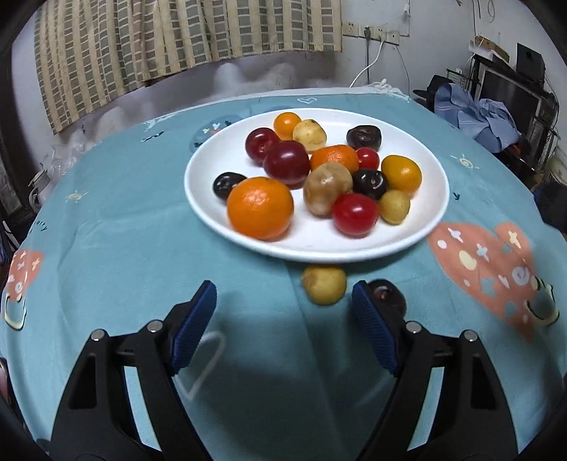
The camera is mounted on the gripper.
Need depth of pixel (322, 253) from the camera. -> 4.5 inches
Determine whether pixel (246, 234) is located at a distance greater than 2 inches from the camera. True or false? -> true
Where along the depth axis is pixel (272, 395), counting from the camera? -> 3.6 inches
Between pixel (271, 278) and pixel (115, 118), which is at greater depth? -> pixel (115, 118)
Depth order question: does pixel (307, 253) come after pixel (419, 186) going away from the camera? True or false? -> false
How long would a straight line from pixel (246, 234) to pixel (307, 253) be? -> 1.8 inches
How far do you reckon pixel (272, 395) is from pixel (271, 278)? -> 3.0 inches
